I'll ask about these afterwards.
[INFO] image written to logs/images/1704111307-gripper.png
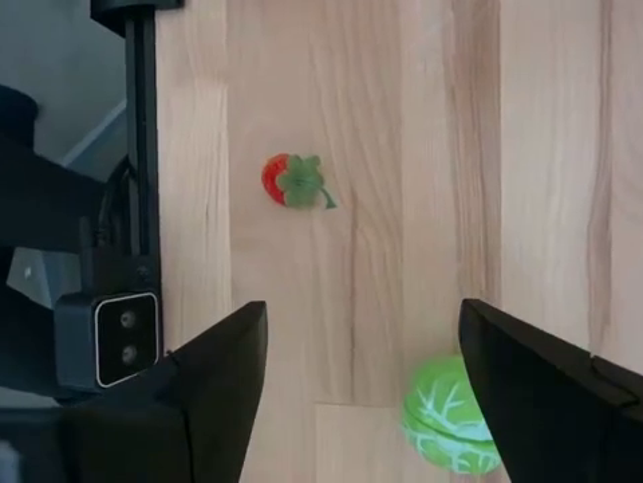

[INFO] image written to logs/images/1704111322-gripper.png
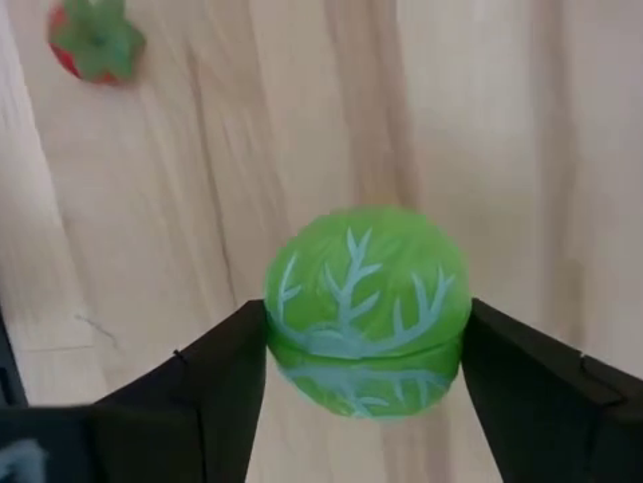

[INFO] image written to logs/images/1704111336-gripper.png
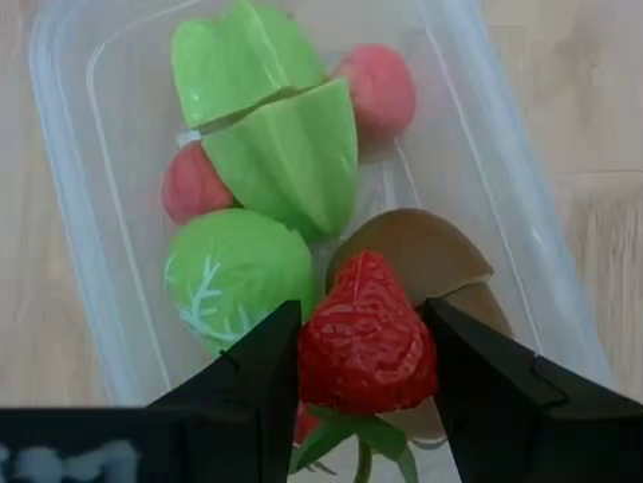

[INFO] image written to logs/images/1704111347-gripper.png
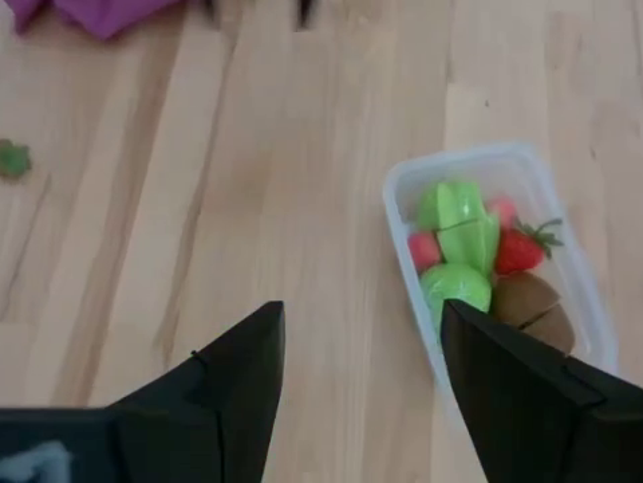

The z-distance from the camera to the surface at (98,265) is 0.31 m.
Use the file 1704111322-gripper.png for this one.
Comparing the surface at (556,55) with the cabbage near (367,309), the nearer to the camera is the cabbage near (367,309).
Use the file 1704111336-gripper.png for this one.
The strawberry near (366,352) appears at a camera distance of 0.08 m.
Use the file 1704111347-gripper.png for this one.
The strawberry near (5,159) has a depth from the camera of 0.31 m.
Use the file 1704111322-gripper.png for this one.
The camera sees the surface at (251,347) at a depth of 0.08 m.
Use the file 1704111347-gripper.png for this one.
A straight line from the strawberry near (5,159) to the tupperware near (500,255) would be 0.36 m long.
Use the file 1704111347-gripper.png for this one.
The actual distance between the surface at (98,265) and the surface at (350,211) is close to 0.19 m.
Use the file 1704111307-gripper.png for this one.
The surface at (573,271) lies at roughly 0.20 m from the camera.
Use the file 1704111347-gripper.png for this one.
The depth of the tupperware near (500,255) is 0.31 m.
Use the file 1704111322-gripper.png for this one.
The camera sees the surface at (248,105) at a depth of 0.15 m.
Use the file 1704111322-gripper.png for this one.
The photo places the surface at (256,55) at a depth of 0.14 m.
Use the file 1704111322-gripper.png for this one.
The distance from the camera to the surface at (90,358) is 0.18 m.
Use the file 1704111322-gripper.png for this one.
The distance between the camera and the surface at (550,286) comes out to 0.14 m.
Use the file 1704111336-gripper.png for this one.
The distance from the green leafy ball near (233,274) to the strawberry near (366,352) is 0.05 m.
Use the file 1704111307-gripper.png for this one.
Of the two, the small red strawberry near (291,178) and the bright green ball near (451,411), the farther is the small red strawberry.
